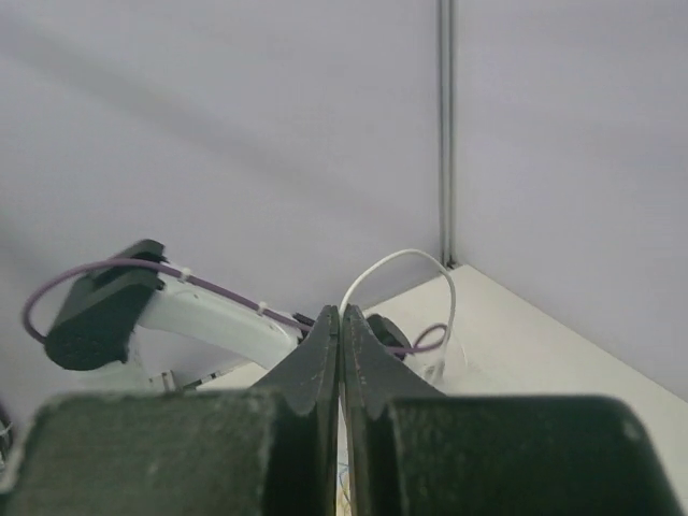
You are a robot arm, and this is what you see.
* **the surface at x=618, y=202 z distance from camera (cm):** 65.6
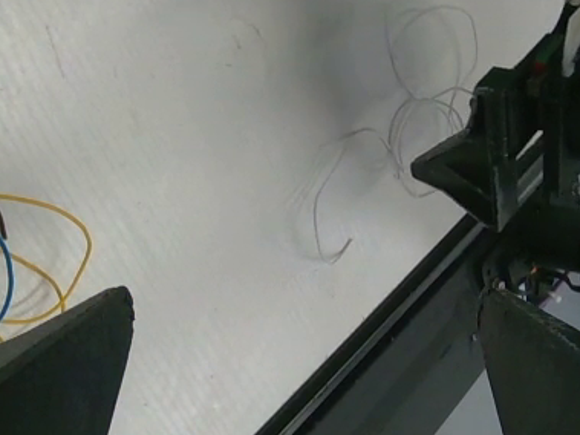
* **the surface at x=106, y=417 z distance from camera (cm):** 13.0
